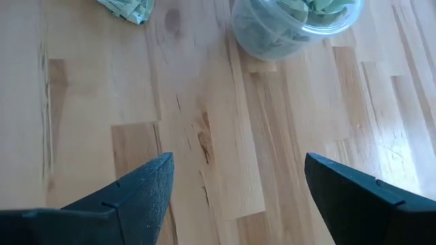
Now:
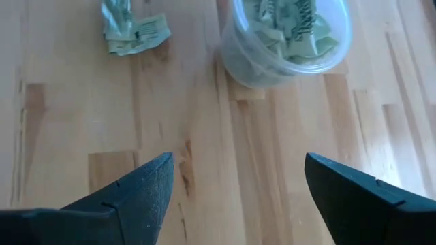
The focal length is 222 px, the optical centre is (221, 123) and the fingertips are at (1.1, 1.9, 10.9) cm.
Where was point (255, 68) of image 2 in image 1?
[269, 35]
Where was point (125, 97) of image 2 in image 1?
[142, 70]
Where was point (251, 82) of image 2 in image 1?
[263, 54]
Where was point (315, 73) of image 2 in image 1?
[330, 34]
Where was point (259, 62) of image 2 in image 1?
[274, 27]
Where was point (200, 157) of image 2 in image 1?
[218, 128]
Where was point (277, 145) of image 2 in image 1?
[290, 116]
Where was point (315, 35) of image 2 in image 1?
out of view
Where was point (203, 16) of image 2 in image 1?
out of view
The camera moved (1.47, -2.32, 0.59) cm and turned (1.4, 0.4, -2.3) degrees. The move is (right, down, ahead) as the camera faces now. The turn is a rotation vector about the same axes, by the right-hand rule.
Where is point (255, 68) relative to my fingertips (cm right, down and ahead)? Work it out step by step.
Same point in image 1: (269, 35)
Lens distortion: small
With the camera's turn undone = (269, 35) rotated by (-1.4, -0.4, 2.3) degrees = (270, 43)
Shift in y = 43 - 68 = -25 px
Pixels from centre = 43 - 123 = -80 px
Depth = (focal length * move down - pixels from centre * move ahead) / shift = (222 * (-2.32) - (-80) * 0.59) / (-25) = (-515.04 - (-47.2)) / (-25) = -467.84 / (-25) = 18.7 cm
Right of the camera = (x - centre x) * depth / focal length = (255 - 221) * 18.7 / 222 = 2.9 cm
Down from the camera = (y - centre y) * depth / focal length = (68 - 123) * 18.7 / 222 = -4.6 cm
From the fingertips = (right, down, depth) - fingertips = (2.9, -4.6, 18.7) - (1.1, 1.9, 10.9) = (1.8, -6.5, 7.8) cm
Would closing now pinch that exact spot? no
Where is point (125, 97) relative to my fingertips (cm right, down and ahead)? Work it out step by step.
Same point in image 1: (142, 70)
Lens distortion: small
With the camera's turn undone = (142, 70) rotated by (-1.4, -0.4, 2.3) degrees = (143, 72)
Shift in y = 72 - 97 = -25 px
Pixels from centre = 72 - 123 = -51 px
Depth = (focal length * move down - pixels from centre * move ahead) / shift = (222 * (-2.32) - (-51) * 0.59) / (-25) = (-515.04 - (-30.09)) / (-25) = -484.95 / (-25) = 19.4 cm
Right of the camera = (x - centre x) * depth / focal length = (125 - 221) * 19.4 / 222 = -8.4 cm
Down from the camera = (y - centre y) * depth / focal length = (97 - 123) * 19.4 / 222 = -2.3 cm
From the fingertips = (right, down, depth) - fingertips = (-8.4, -2.3, 19.4) - (1.1, 1.9, 10.9) = (-9.5, -4.2, 8.5) cm
Would closing now pinch that exact spot? no
